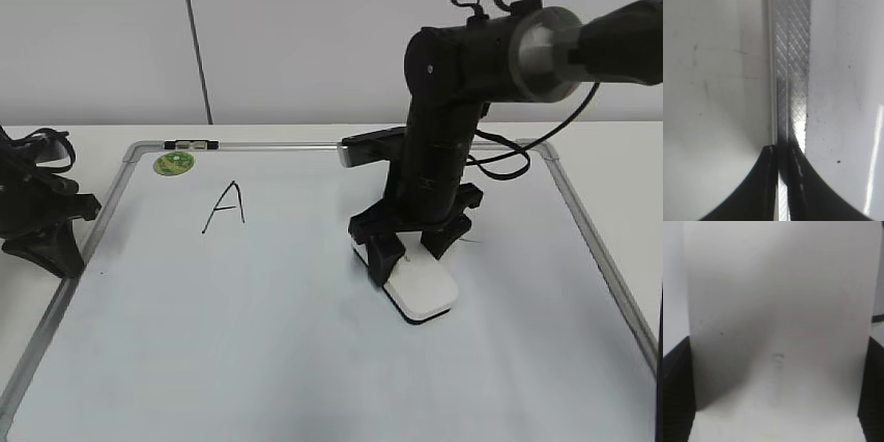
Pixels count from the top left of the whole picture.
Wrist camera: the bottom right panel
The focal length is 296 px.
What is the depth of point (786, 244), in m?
0.092
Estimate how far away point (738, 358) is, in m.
0.101
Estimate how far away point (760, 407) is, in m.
0.106
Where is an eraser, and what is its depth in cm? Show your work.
Position in the image: (777, 279)
Edge pixels: (689, 313), (872, 313)
Apparent size = 872 - 689 = 183 px
Actual size ~ 6.0 cm
Depth = focal length * actual size / apparent size = 296 * 6.0 / 183 = 9.7 cm
